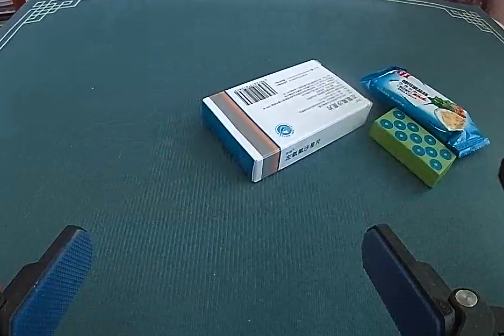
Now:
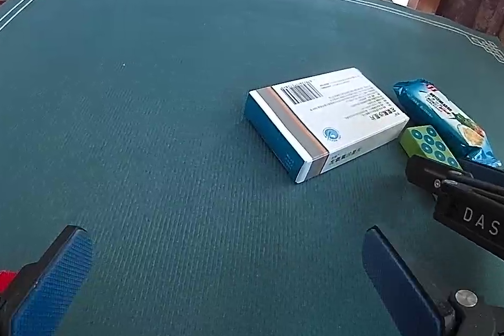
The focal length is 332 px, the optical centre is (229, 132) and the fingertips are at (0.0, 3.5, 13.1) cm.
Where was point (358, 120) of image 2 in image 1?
[314, 113]
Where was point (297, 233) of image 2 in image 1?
[254, 230]
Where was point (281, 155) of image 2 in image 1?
[236, 156]
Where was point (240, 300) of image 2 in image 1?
[199, 299]
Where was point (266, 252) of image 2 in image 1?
[223, 251]
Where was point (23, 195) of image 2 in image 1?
[11, 217]
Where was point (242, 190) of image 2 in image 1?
[200, 194]
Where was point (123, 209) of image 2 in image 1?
[98, 222]
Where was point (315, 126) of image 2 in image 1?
[268, 124]
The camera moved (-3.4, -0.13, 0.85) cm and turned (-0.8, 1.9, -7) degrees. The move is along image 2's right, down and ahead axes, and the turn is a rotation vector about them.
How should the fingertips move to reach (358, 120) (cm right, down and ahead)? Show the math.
Same point in image 1: (314, 113)
Lens distortion: too large to triangulate
Depth by eye ≈ 20.5 cm
Right of the camera ≈ 8.4 cm
Down from the camera ≈ -0.7 cm
Offset = (right, down, depth) − fingertips = (8.4, -0.7, 20.5) − (0.0, 3.5, 13.1) = (8.4, -4.2, 7.4) cm
Between the fingers? no
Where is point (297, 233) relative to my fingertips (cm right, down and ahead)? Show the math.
Same point in image 1: (254, 230)
Lens distortion: small
Corrected for the turn = (254, 230) rotated by (0.8, -1.9, 7) degrees = (231, 226)
Disparity in x = 231 − 297 = -66 px
Pixels from centre = 231 − 229 = 2 px
Depth = (focal length × move right − pixels from centre × move ahead) ÷ disparity = (332 × (-3.4) − 2 × 0.85) ÷ (-66) = (-1128.8 − 1.7) ÷ (-66) = -1130.5 ÷ (-66) = 17.1 cm
Right of the camera ≈ 3.7 cm
Down from the camera ≈ 5.5 cm
Offset = (right, down, depth) − fingertips = (3.7, 5.5, 17.1) − (0.0, 3.5, 13.1) = (3.7, 2.0, 4.0) cm
Between the fingers? no
